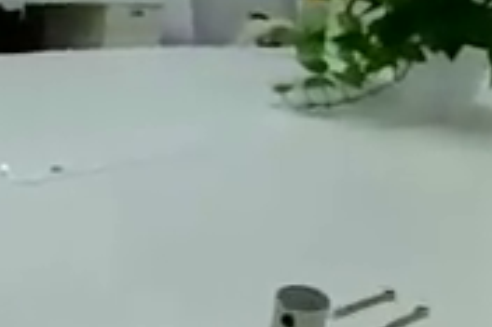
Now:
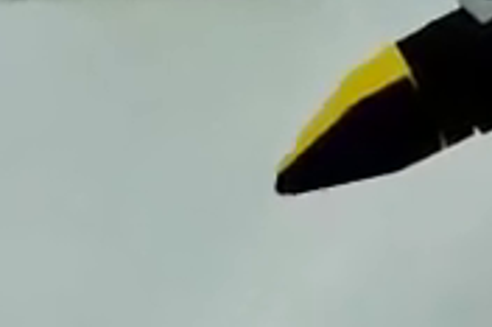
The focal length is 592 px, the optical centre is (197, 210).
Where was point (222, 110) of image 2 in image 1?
out of view
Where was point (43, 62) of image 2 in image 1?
[368, 174]
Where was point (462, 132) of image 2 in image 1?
out of view
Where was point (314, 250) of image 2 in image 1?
out of view
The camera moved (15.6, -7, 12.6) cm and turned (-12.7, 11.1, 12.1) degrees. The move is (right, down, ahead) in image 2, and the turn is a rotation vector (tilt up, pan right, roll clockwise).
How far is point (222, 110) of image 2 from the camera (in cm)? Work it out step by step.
Match in image 1: out of view, so can't triangulate
Depth ~ 37.1 cm
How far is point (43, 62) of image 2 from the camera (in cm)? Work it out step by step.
Match in image 1: (368, 174)
Lens distortion: too large to triangulate
Depth ~ 44.4 cm
